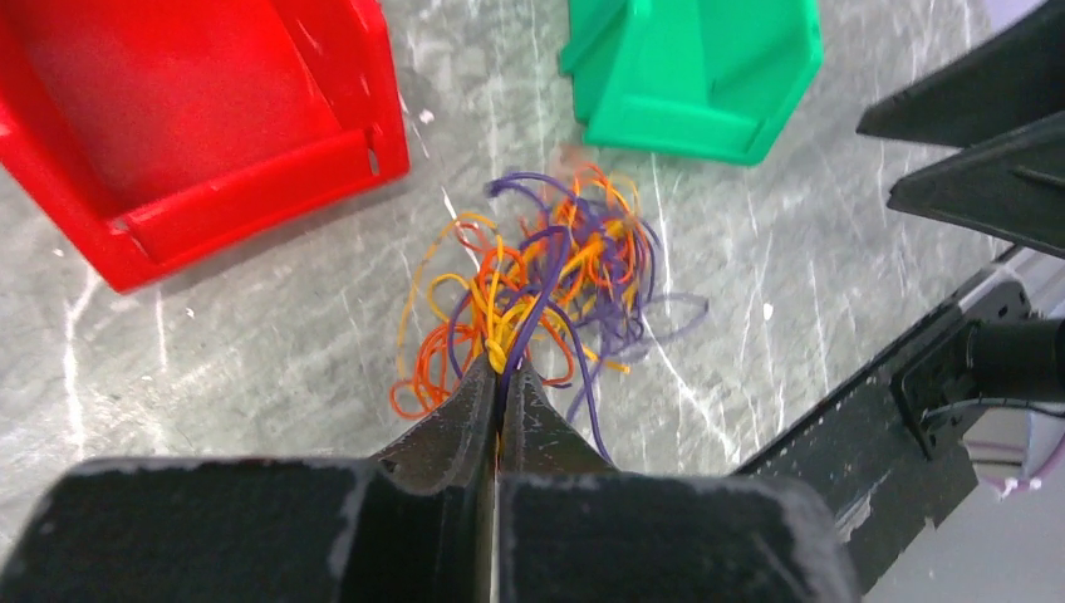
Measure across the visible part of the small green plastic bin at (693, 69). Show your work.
Physical size ≈ 12.8 cm
Edge pixels: (574, 82), (810, 82)
Size in the image = 810 - 574 = 236 px
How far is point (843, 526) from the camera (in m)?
0.35
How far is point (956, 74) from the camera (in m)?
0.23
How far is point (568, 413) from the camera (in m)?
0.29
